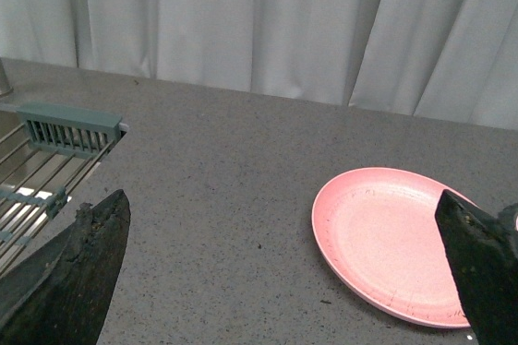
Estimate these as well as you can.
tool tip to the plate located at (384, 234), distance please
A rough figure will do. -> 403 millimetres
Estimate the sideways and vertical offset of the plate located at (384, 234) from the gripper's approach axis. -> right: 163 millimetres, down: 269 millimetres
